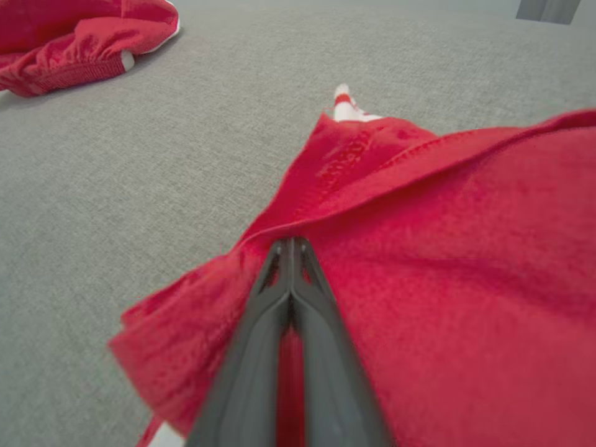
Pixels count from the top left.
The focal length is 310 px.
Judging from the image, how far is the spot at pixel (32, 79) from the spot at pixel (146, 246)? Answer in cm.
Best guess: 25.2 cm.
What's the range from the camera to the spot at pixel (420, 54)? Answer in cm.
Approximately 20.9 cm.
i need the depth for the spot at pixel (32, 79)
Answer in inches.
Approximately 10.1 in.
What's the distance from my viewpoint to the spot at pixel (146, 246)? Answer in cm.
14.1 cm.
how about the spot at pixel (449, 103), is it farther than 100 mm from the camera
yes
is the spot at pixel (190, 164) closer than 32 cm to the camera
yes
